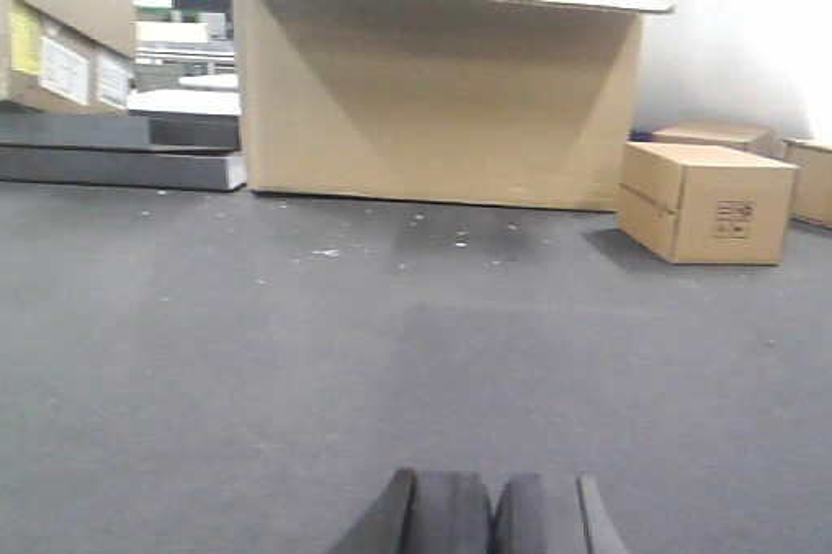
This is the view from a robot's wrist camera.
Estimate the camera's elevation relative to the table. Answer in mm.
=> Approx. 206 mm
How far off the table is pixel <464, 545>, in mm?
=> Approx. 145 mm
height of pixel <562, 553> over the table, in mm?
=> Approx. 146 mm
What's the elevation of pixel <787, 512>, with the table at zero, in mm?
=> Approx. 0 mm
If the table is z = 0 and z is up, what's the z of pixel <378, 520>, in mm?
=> Approx. 145 mm
